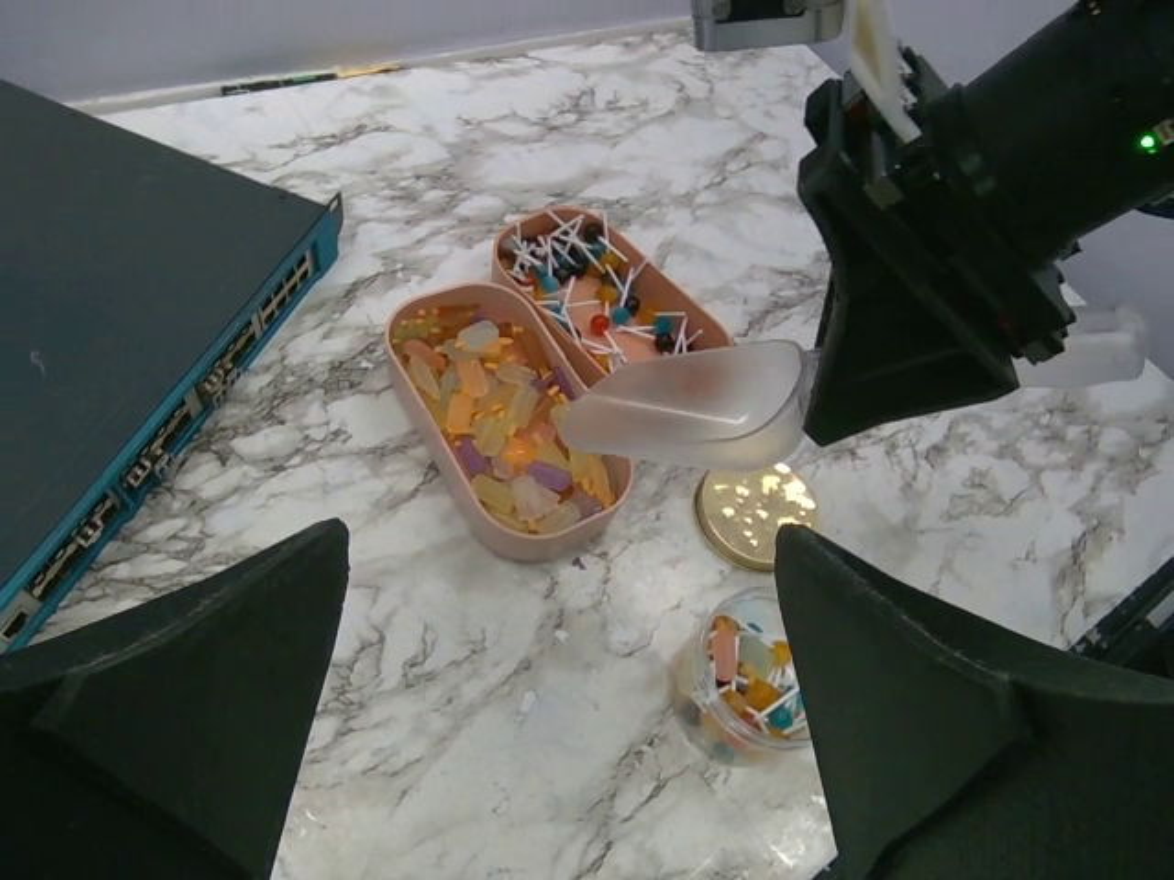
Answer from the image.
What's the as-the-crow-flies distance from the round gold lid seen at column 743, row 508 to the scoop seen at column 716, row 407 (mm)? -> ~191 millimetres
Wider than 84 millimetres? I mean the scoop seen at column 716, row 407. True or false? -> False
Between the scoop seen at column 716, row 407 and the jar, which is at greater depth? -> The jar
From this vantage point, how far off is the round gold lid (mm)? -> ~473 millimetres
